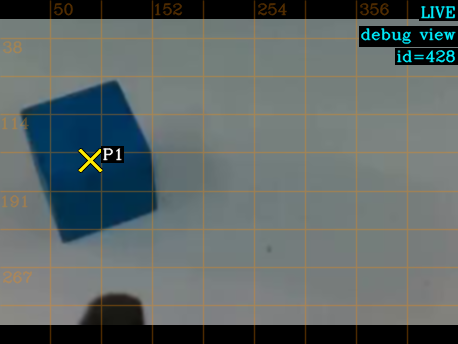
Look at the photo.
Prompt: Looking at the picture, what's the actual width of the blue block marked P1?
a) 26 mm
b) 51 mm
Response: b

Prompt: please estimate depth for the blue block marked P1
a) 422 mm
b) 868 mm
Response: a

